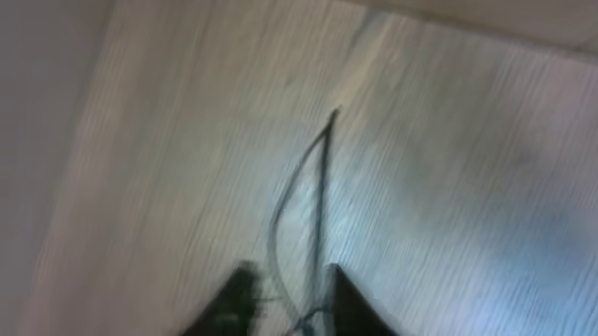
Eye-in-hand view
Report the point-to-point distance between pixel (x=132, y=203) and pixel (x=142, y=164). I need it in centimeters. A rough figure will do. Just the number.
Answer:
6
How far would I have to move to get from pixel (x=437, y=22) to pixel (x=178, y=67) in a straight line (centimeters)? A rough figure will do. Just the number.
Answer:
35
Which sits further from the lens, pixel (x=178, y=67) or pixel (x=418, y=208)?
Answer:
pixel (x=178, y=67)
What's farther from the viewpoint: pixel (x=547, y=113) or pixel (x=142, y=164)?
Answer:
pixel (x=142, y=164)
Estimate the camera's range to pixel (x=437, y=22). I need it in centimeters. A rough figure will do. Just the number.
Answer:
35
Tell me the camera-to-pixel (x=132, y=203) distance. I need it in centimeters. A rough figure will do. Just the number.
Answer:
45
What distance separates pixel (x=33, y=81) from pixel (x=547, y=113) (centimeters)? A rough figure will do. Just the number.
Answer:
64
